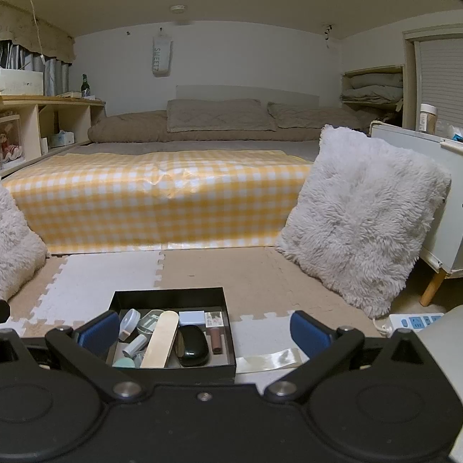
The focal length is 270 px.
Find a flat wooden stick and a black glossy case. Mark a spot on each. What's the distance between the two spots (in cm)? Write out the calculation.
Flat wooden stick: pixel (161, 338), depth ≈ 38.9 cm
Black glossy case: pixel (191, 345), depth ≈ 38.9 cm
Difference in the image plane ≈ 4.7 cm
Depth difference = 38.9 − 38.9 = 0.0 cm
Straight-line distance = √(difference in the image plane² + depth difference²) = √(4.7² + 0.0²) = 4.7 cm
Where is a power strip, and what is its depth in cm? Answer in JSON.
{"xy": [415, 322], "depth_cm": 39.1}
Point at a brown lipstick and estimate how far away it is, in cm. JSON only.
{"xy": [217, 341], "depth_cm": 40.8}
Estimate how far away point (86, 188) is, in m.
0.609
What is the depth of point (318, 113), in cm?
165.5
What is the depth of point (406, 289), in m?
0.528
